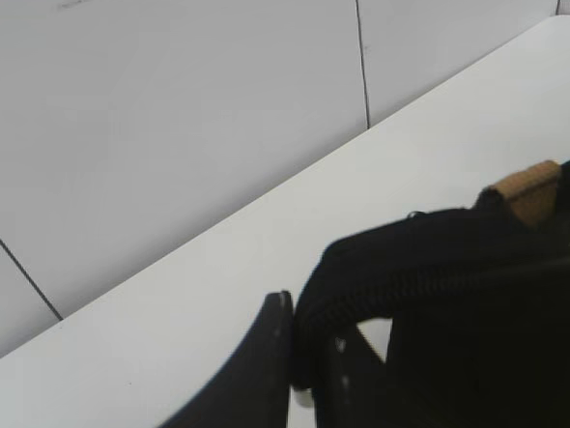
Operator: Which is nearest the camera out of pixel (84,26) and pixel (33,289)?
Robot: pixel (84,26)
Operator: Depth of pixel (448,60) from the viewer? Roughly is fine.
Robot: approximately 621 millimetres
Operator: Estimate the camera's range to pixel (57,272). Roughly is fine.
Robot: approximately 423 millimetres
